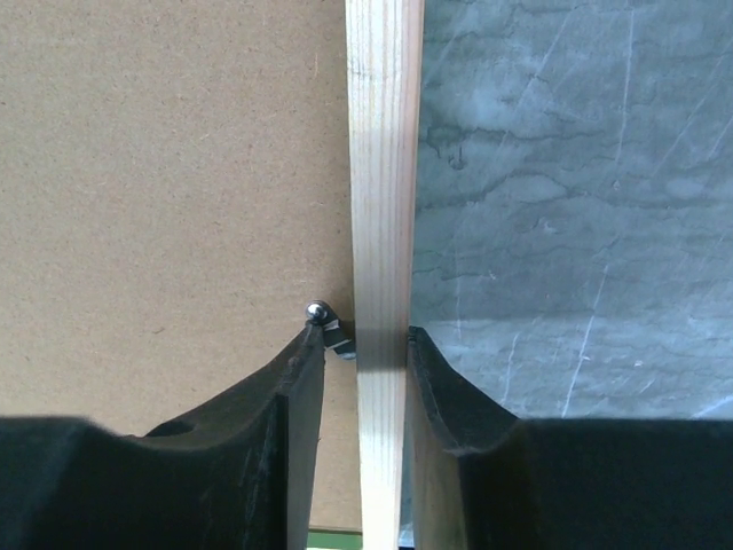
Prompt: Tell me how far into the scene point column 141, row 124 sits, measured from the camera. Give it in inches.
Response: 5.2 inches

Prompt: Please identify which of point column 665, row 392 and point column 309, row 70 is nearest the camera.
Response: point column 309, row 70

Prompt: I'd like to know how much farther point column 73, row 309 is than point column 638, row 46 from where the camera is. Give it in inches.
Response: 2.0 inches

